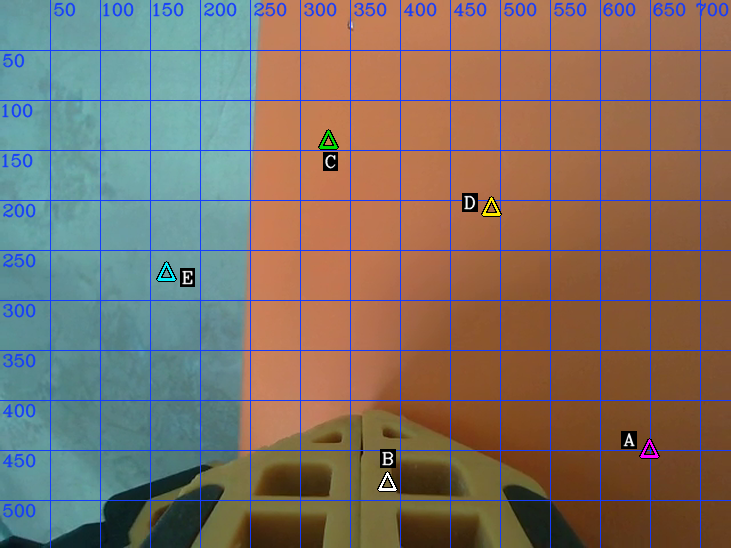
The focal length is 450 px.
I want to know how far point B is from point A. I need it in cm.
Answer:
4.0 cm
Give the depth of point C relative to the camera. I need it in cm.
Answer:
9.6 cm
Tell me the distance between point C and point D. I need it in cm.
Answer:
3.8 cm
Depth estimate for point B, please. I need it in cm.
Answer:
6.5 cm
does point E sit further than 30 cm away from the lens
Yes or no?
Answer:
no
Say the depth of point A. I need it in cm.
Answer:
6.7 cm
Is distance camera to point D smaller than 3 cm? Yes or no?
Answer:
no
